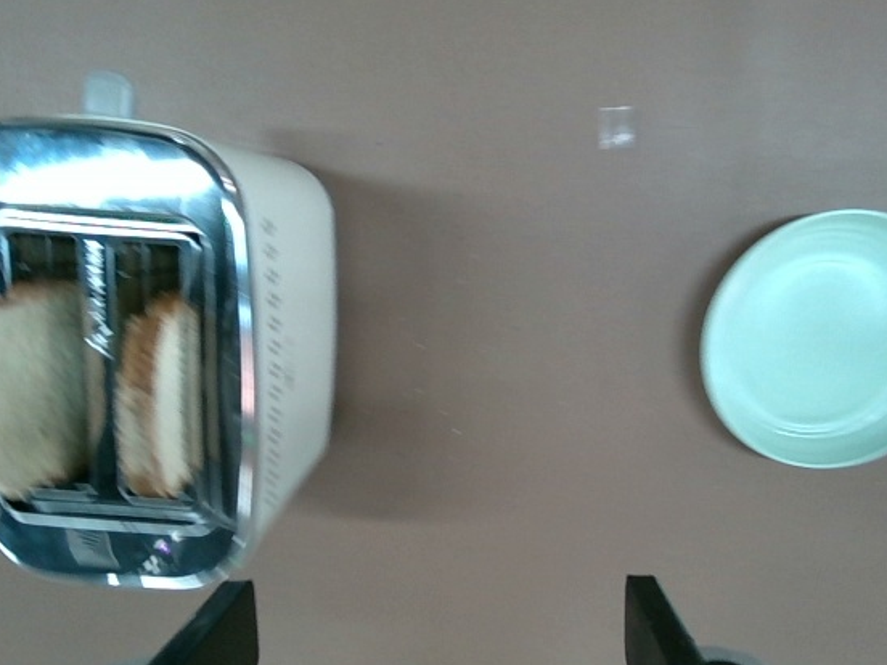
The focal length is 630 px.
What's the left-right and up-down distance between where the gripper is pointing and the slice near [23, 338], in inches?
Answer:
8.3 inches left; 2.3 inches up
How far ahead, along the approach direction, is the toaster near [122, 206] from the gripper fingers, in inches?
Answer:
5.6 inches
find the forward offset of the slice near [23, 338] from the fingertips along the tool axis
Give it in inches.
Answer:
5.4 inches
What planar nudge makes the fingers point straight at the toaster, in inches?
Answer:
6.4 inches left; 4.8 inches up
